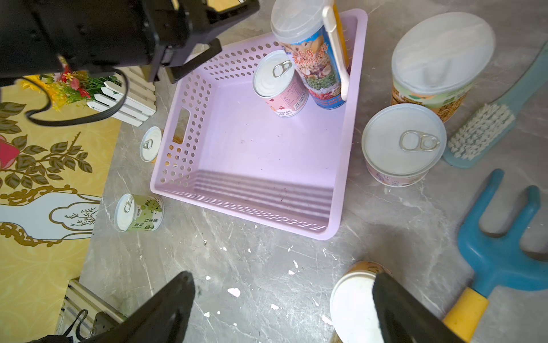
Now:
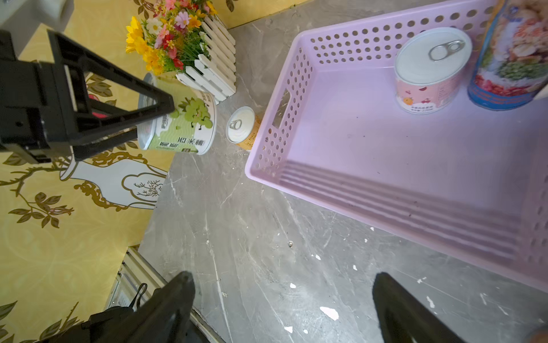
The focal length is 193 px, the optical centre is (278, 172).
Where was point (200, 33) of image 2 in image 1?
hidden
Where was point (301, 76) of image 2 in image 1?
[198, 94]
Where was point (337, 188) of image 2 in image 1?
[235, 187]
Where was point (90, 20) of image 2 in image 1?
out of view
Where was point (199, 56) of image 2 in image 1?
[106, 83]
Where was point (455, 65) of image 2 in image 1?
[287, 80]
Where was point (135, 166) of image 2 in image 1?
[63, 197]
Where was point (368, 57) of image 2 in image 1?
[246, 73]
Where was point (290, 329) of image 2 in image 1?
[208, 314]
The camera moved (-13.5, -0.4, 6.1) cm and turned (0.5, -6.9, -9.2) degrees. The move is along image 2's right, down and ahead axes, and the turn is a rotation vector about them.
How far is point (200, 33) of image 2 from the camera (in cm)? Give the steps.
In image 1: hidden, so can't triangulate
Estimated depth ≈ 45.2 cm
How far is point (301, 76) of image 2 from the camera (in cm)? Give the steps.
In image 1: (198, 94)
Lens distortion: small, but non-square pixels can throw off triangulation
Estimated depth ≈ 36.7 cm
